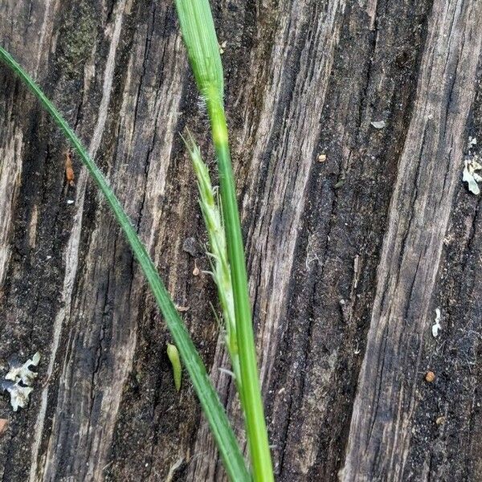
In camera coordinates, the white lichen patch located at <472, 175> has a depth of 0.117 m.
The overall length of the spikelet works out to 0.027 m.
